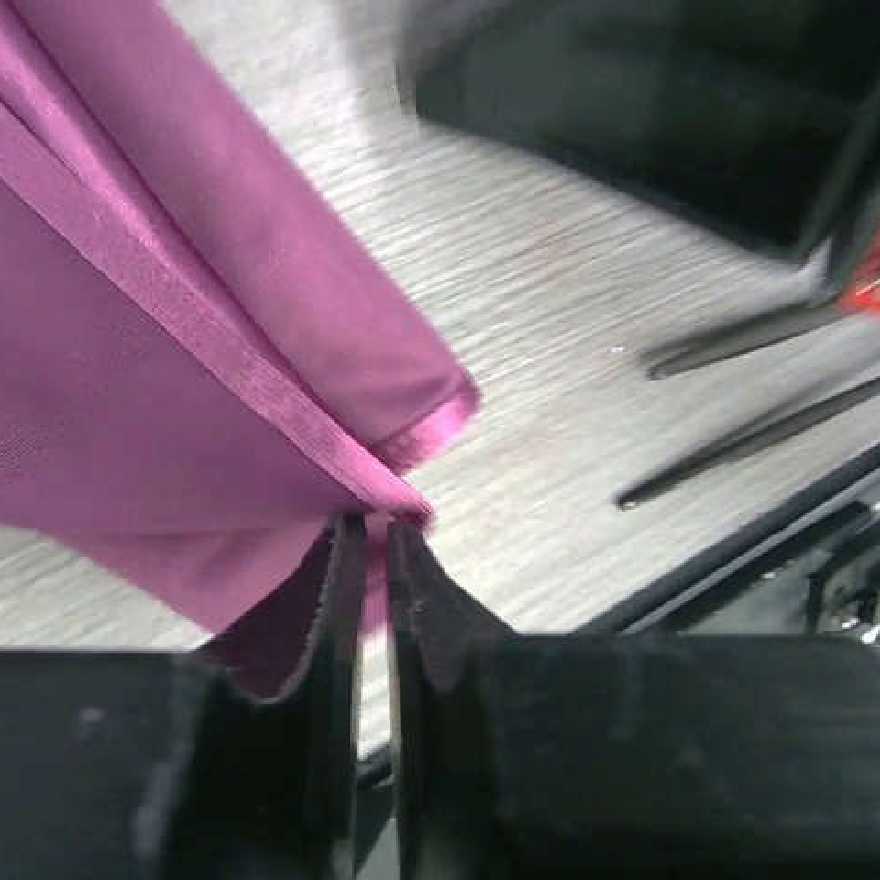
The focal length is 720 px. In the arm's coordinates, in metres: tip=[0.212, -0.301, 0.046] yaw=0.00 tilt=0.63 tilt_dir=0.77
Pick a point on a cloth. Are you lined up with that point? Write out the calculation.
Cloth: pixel (83, 301)
Spot straight below the gripper: (372, 532)
Error right in the image: about -0.046 m
Error up in the image: about 0.050 m
Image right, in the arm's axes = (cos(yaw), sin(yaw)) = (cos(0.00), sin(0.00)) = (1.000, 0.000)
Image up, in the arm's axes = (-sin(yaw), cos(yaw)) = (0.000, 1.000)
Move = error right * image right + error up * image up = -0.046 * (1.000, 0.000) + 0.050 * (0.000, 1.000) = (-0.046, 0.050) m
Target = tip + move = (0.212, -0.301) + (-0.046, 0.050) = (0.166, -0.251) m
Length of the move = sqrt((-0.046)^2 + 0.050^2) = 0.068 m
Lined up (within 0.02 m)? 0.068 >= 0.02, so no
